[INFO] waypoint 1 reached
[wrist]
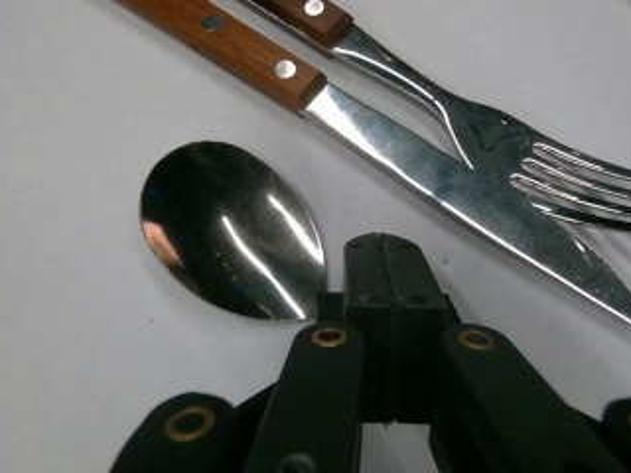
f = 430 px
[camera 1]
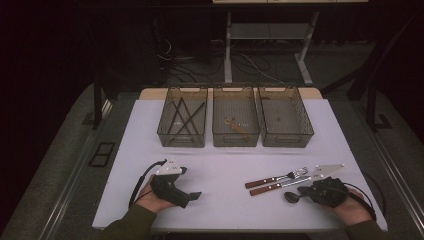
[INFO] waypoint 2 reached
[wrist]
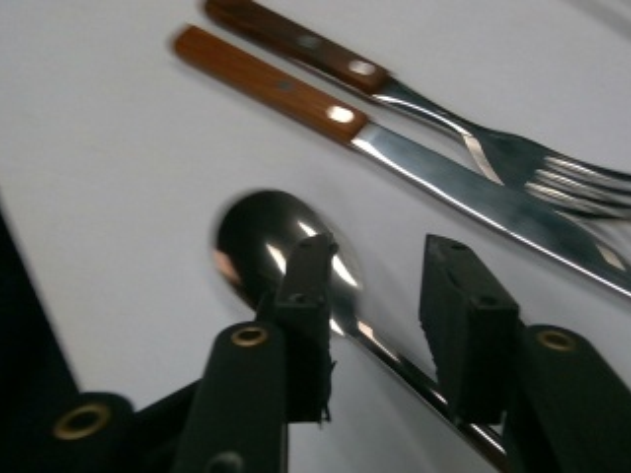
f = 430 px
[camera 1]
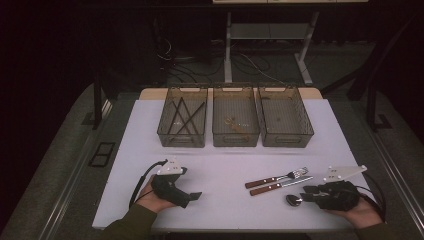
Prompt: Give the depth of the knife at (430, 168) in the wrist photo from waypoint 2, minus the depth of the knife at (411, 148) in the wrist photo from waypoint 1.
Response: 0.026 m

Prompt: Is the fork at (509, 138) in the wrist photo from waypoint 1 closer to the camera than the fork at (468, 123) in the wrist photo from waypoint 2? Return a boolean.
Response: true

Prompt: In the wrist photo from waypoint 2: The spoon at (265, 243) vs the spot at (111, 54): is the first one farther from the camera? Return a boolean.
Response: false

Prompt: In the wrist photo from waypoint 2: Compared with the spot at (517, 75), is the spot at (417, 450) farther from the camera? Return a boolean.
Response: false

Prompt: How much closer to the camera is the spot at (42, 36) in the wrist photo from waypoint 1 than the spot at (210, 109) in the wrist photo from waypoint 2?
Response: 0.039 m

